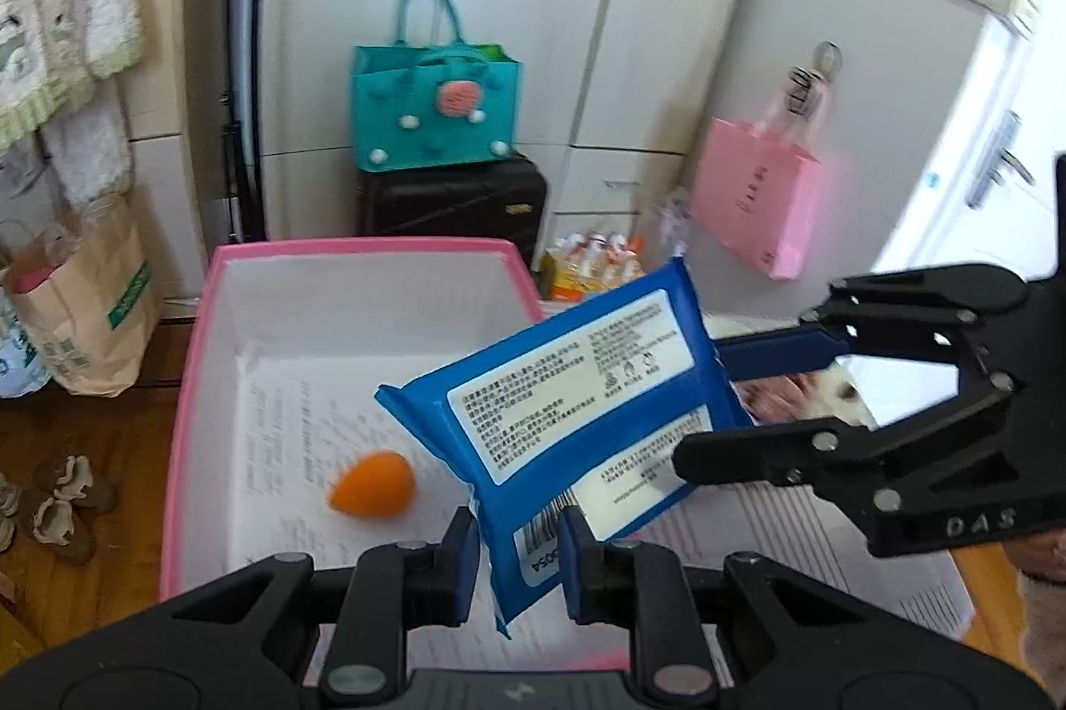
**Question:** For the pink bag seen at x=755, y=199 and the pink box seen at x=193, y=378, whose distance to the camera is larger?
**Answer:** The pink bag

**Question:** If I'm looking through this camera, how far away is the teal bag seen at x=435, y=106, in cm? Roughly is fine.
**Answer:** 84 centimetres

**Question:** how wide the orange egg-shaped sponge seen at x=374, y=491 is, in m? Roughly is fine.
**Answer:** 0.05 metres

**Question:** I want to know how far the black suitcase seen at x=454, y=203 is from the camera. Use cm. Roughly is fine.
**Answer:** 95 centimetres

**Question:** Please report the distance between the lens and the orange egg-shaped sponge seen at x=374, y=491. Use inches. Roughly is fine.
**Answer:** 12 inches

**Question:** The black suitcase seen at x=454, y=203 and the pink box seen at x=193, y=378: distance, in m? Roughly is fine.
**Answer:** 0.78 metres

